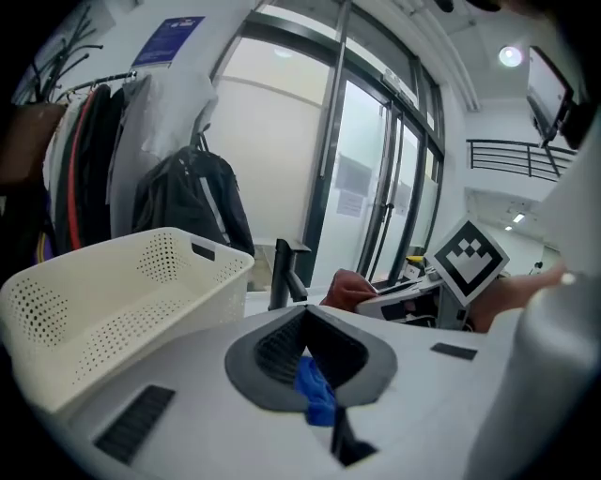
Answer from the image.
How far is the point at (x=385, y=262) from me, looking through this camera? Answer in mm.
1812

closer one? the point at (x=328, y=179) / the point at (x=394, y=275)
point at (x=328, y=179)

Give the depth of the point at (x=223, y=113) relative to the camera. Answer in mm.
714

